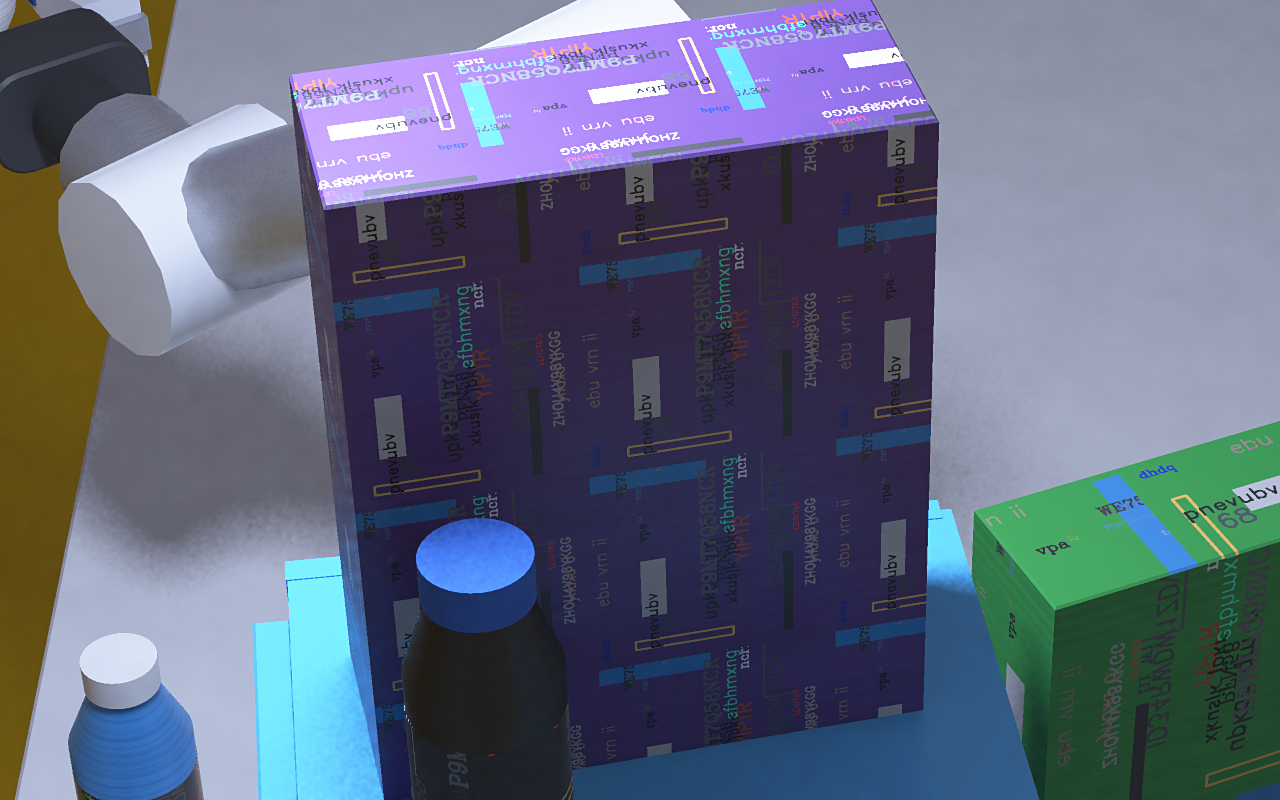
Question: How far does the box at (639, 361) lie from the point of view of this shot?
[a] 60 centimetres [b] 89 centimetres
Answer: b

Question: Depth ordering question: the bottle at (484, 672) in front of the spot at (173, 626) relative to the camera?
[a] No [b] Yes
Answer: b

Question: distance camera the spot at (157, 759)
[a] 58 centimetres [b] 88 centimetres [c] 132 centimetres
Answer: c

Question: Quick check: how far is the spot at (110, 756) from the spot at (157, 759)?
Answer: 2 centimetres

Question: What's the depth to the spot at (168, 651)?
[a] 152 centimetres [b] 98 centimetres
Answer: a

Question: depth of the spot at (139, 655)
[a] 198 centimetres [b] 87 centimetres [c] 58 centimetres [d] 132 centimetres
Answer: d

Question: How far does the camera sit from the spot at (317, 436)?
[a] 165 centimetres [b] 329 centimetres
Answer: a

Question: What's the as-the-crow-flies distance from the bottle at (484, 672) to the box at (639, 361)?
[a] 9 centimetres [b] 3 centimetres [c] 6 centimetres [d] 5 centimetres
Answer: a

